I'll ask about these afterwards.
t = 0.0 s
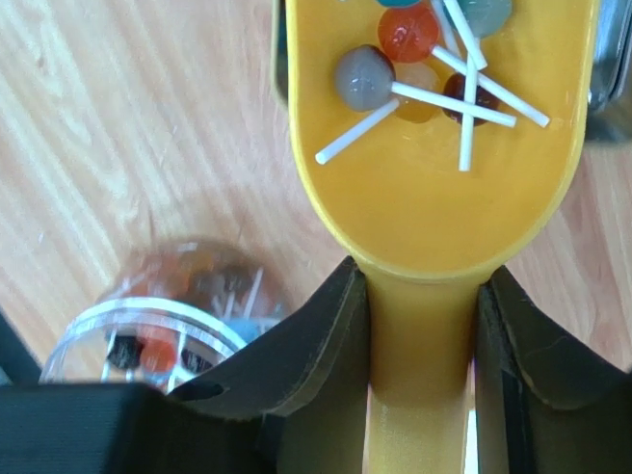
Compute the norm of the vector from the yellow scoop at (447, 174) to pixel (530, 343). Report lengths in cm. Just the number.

4.2

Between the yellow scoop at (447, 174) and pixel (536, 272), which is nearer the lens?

yellow scoop at (447, 174)

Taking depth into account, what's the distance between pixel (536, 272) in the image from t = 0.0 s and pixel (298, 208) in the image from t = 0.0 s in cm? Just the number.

10.9

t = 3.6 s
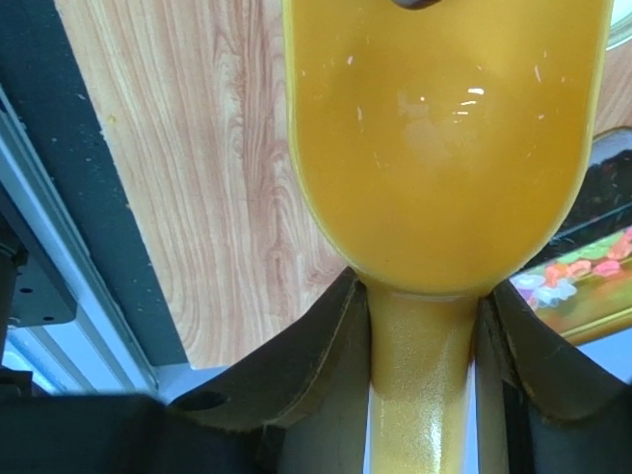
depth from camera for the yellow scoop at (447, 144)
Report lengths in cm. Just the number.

11.7

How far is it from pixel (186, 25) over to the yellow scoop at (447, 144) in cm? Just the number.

15.0

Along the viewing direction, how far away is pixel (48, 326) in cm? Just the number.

44.8

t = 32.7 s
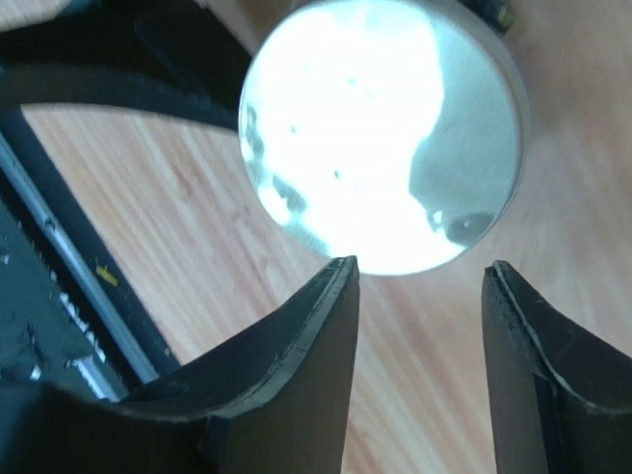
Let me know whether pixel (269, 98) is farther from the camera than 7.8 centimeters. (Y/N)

Y

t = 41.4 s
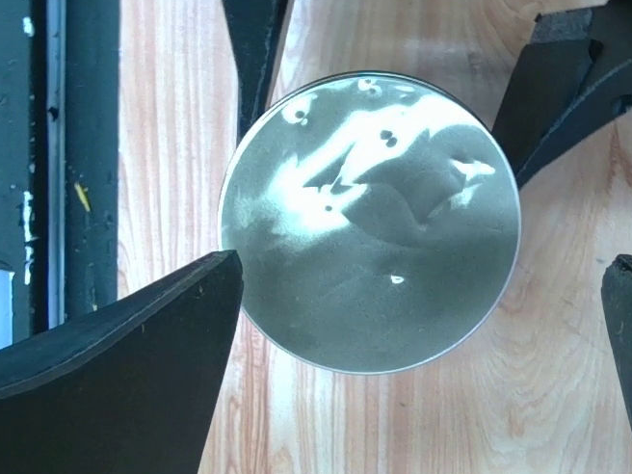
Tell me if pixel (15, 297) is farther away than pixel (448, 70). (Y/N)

Y

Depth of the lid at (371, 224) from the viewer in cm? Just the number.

16.4

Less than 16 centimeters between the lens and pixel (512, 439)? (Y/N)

N

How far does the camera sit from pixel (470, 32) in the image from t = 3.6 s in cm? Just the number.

11.0

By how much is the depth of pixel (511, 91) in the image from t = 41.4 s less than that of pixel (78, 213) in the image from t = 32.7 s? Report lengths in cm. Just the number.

13.3

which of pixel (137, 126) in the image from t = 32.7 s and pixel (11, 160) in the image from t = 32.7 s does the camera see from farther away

pixel (11, 160) in the image from t = 32.7 s

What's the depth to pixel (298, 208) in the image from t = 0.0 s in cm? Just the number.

27.1

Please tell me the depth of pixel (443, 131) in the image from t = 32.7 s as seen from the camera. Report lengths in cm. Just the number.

16.3

